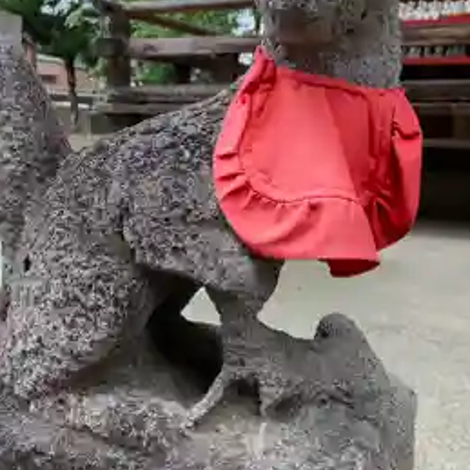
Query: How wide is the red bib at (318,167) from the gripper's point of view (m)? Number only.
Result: 0.220
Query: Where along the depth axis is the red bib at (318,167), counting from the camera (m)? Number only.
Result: 1.106
